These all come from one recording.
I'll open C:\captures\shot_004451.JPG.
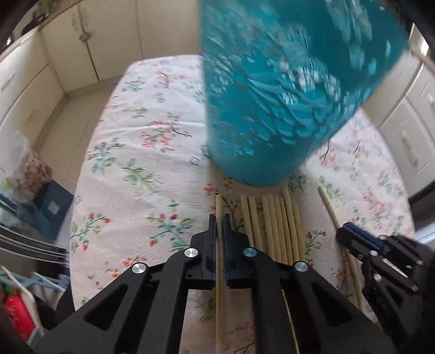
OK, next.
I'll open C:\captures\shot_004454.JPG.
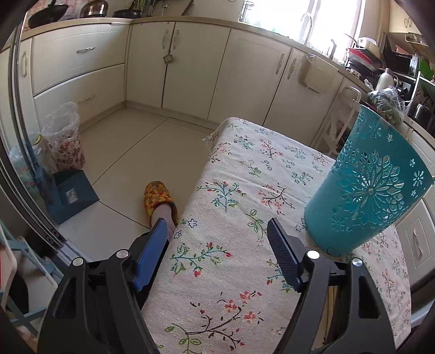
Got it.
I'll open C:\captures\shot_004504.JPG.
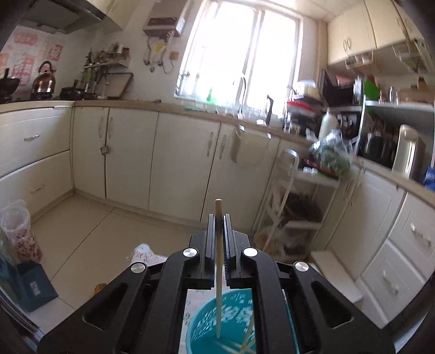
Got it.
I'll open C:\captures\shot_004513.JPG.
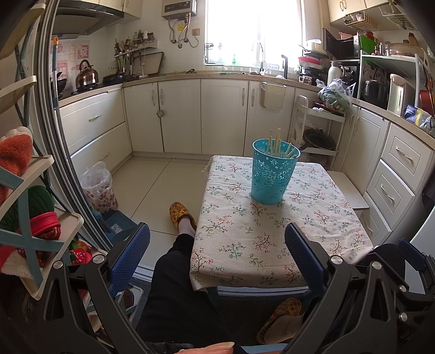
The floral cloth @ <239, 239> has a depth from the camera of 0.367 meters.
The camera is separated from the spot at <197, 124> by 1.347 meters.
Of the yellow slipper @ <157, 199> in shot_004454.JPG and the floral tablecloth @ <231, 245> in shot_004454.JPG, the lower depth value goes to the floral tablecloth.
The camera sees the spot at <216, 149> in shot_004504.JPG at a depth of 0.956 meters.
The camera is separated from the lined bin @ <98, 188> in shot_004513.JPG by 0.812 meters.
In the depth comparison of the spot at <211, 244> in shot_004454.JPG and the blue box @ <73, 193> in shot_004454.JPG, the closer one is the spot at <211, 244> in shot_004454.JPG.
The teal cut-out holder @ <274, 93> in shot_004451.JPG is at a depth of 0.062 meters.
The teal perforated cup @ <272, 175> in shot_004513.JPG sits 0.406 meters from the camera.
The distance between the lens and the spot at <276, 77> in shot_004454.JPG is 0.818 meters.
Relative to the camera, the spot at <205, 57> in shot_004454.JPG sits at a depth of 0.835 meters.
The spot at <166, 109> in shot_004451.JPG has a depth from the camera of 0.187 meters.
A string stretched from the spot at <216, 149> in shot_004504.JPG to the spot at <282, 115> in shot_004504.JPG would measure 0.891 meters.
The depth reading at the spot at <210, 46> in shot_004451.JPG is 0.063 meters.
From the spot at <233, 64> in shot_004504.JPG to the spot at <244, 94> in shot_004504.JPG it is 0.322 meters.
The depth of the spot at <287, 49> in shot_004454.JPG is 0.687 meters.
